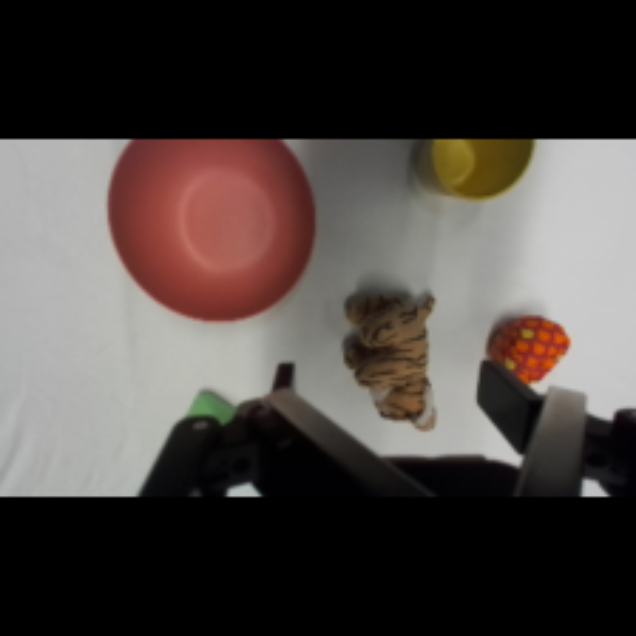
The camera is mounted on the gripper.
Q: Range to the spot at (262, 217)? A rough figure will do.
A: It's roughly 338 mm from the lens.
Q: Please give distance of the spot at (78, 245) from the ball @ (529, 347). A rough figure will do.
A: The distance is about 448 mm.
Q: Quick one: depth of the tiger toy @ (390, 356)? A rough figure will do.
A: Roughly 312 mm.
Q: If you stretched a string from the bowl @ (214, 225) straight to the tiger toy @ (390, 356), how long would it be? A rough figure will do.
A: My estimate is 212 mm.
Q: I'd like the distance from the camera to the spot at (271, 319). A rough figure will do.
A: Roughly 364 mm from the viewpoint.
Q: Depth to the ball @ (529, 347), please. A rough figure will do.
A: The camera is 318 mm from the ball @ (529, 347).
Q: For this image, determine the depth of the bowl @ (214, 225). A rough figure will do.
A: The bowl @ (214, 225) sits about 338 mm away.
